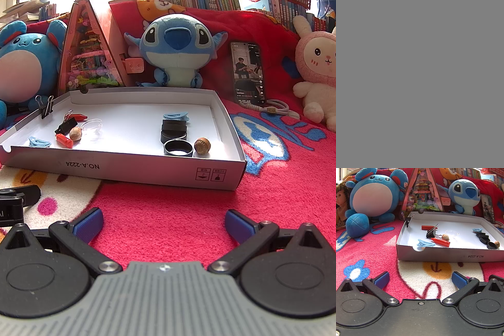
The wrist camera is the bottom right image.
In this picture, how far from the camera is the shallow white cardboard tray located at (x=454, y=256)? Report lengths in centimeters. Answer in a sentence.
From the lens, the shallow white cardboard tray located at (x=454, y=256) is about 16.5 centimeters away.

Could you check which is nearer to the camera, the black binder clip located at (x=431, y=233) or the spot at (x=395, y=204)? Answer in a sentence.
Between the black binder clip located at (x=431, y=233) and the spot at (x=395, y=204), the lens is nearest to the black binder clip located at (x=431, y=233).

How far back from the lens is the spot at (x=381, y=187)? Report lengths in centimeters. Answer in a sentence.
The distance between the lens and the spot at (x=381, y=187) is 25.6 centimeters.

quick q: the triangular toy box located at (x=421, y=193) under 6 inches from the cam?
Nope

